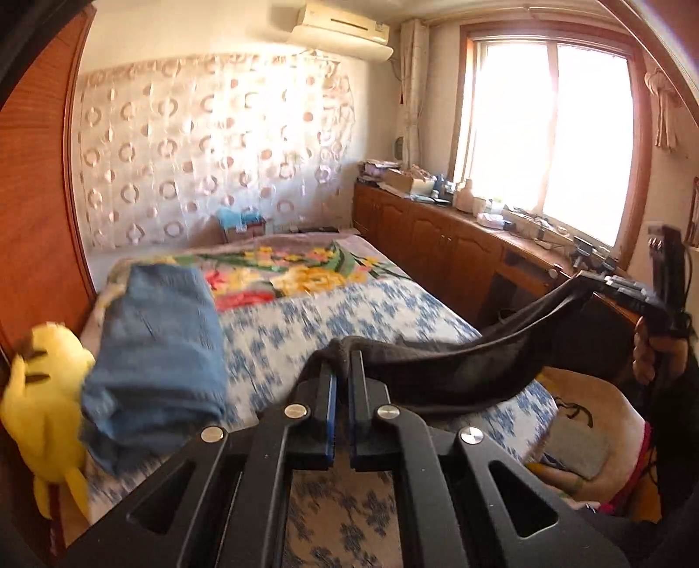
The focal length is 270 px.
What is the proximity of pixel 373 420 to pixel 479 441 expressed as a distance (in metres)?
0.033

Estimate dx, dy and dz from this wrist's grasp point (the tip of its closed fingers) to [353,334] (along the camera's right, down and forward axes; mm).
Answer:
(17, 32, 320)

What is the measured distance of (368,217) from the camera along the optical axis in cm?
223.1

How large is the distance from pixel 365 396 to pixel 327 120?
230.1 cm

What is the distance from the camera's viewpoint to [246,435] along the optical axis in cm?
6.9

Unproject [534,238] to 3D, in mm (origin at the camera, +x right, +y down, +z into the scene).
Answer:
(1215, -353, 1381)

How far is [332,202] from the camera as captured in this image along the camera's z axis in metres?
2.265

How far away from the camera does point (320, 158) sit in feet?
6.628

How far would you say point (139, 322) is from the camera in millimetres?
276

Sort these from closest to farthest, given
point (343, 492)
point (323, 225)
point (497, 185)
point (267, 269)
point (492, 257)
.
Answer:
point (343, 492) → point (267, 269) → point (492, 257) → point (497, 185) → point (323, 225)

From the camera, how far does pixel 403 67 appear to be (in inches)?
66.66

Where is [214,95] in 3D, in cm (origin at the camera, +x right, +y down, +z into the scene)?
(-91.8, -142.1, 137.6)

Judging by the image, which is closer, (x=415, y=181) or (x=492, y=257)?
(x=492, y=257)

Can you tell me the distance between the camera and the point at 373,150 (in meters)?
2.206

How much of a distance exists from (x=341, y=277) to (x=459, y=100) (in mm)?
1737

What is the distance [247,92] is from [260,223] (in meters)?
1.043

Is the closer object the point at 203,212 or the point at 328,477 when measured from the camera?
the point at 328,477

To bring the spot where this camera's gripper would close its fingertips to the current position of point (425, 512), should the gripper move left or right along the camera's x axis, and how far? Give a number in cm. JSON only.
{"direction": "right", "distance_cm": 1.7}

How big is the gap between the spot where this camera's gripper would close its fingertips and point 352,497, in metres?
0.200

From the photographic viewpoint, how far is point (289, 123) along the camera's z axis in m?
1.758

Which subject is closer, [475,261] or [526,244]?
[526,244]

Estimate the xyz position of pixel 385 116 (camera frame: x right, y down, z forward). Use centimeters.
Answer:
(38.5, -162.4, 207.6)

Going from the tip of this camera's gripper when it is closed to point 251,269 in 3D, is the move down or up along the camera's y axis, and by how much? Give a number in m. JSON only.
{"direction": "up", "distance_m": 0.148}

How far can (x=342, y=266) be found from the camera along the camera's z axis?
129.1cm

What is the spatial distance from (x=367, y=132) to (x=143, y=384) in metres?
2.463

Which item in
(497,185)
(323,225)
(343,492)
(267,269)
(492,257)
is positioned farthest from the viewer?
(323,225)

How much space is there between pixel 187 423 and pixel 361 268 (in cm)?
111.7
